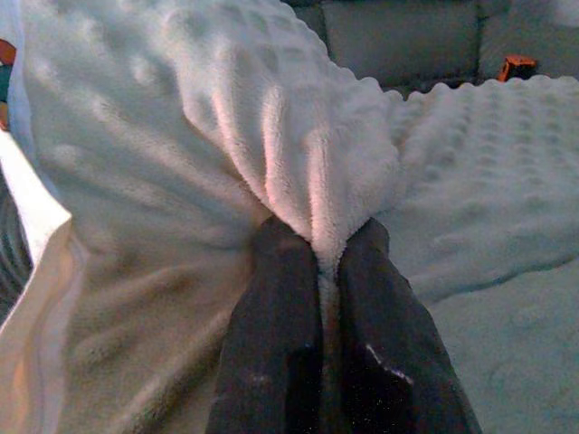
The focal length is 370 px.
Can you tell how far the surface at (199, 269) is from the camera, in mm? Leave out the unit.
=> 92
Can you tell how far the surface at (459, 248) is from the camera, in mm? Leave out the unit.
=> 109
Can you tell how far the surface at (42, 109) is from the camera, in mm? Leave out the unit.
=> 94
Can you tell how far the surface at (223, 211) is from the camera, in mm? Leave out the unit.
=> 97
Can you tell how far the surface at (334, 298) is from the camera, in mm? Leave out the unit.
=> 77
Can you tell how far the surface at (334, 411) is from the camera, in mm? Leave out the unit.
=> 69
